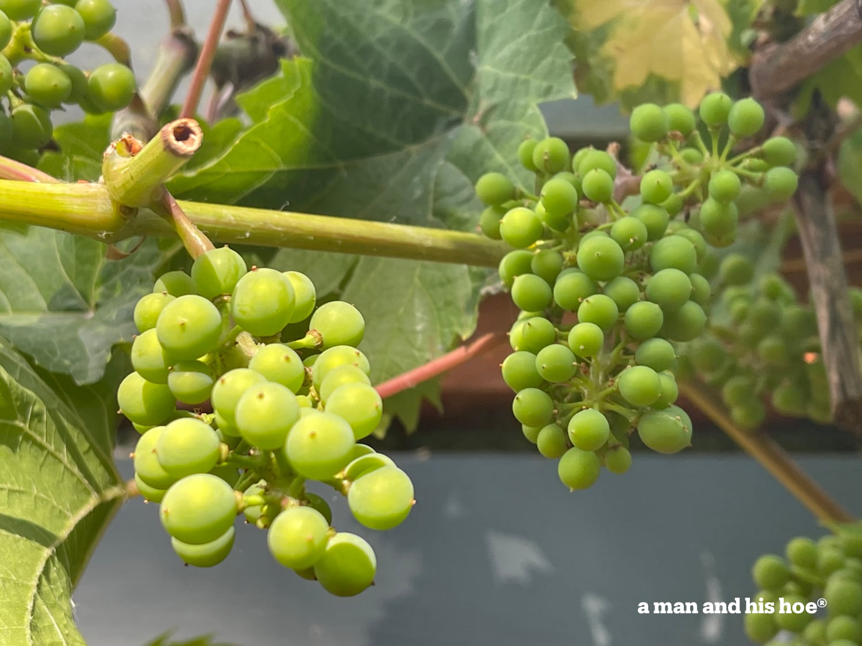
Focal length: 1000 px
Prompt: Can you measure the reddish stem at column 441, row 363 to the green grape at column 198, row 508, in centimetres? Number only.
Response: 11.7

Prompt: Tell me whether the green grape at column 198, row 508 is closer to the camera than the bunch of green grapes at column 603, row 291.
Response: yes

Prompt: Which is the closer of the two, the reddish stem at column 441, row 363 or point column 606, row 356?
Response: point column 606, row 356

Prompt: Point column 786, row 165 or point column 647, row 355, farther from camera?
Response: point column 786, row 165

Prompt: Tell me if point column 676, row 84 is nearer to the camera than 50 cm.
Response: yes

